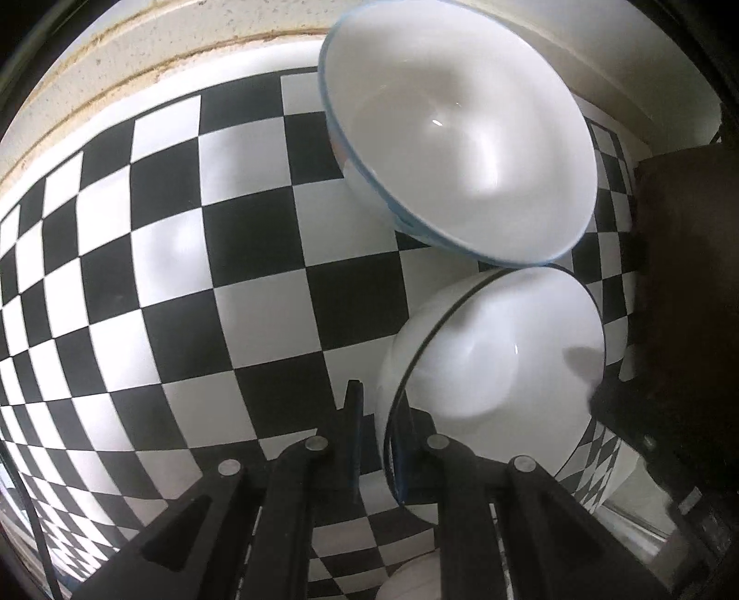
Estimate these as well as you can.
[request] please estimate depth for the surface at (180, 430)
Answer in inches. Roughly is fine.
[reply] 6
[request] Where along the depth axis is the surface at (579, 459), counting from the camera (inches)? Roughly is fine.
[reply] 9
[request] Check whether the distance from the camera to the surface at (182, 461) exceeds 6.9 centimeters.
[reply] yep
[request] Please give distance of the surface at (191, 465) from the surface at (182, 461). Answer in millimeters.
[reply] 8
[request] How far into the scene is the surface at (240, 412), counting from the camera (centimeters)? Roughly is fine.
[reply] 16
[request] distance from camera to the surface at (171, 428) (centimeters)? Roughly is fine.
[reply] 15
